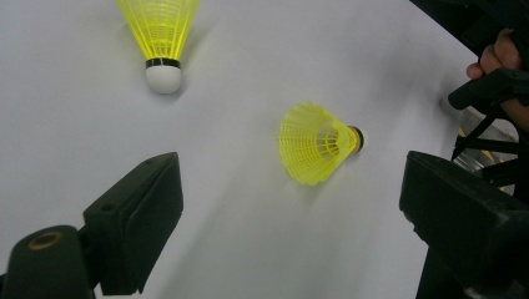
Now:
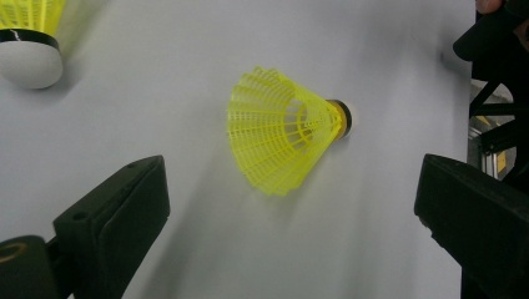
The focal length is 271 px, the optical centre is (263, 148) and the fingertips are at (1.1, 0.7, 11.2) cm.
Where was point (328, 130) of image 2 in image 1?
[347, 147]
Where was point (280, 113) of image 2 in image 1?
[315, 131]
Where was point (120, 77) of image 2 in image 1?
[211, 90]
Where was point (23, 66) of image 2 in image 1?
[163, 80]
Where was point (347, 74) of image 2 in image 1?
[365, 107]
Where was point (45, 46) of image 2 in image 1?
[176, 69]
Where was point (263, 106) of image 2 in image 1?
[305, 124]
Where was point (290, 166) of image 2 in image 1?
[317, 167]
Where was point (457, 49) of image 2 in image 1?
[451, 99]
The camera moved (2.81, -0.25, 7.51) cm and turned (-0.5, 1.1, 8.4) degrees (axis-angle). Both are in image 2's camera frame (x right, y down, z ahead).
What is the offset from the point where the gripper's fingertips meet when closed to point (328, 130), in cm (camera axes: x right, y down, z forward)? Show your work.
In image 1: (347, 147)
Lens distortion: small
With the camera's turn undone = (347, 147) rotated by (0.5, -1.1, -8.4) degrees = (340, 133)
Shift in x = 340 - 328 = 12 px
Pixels from centre = 340 - 263 = 77 px
Depth = (focal length * move right - pixels from centre * move ahead) / shift = (271 * 2.81 - 77 * 7.51) / 12 = (761.51 - 578.27) / 12 = 183.24 / 12 = 15.3 cm
Right of the camera = (x - centre x) * depth / focal length = (328 - 263) * 15.3 / 271 = 3.7 cm
Down from the camera = (y - centre y) * depth / focal length = (130 - 148) * 15.3 / 271 = -1.0 cm
From the fingertips = (right, down, depth) - fingertips = (3.7, -1.0, 15.3) - (1.1, 0.7, 11.2) = (2.6, -1.7, 4.1) cm
If I closed now, would that point be between the fingertips? no
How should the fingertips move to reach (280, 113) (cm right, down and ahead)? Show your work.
In image 1: (315, 131)
Lens distortion: small
With the camera's turn undone = (315, 131) rotated by (0.5, -1.1, -8.4) degrees = (306, 122)
Shift in x = 306 - 280 = 26 px
Pixels from centre = 306 - 263 = 43 px
Depth = (focal length * move right - pixels from centre * move ahead) / shift = (271 * 2.81 - 43 * 7.51) / 26 = (761.51 - 322.93) / 26 = 438.58 / 26 = 16.9 cm
Right of the camera = (x - centre x) * depth / focal length = (280 - 263) * 16.9 / 271 = 1.1 cm
Down from the camera = (y - centre y) * depth / focal length = (113 - 148) * 16.9 / 271 = -2.2 cm
From the fingertips = (right, down, depth) - fingertips = (1.1, -2.2, 16.9) - (1.1, 0.7, 11.2) = (0.0, -2.9, 5.7) cm
If I closed now, would that point be between the fingertips? no
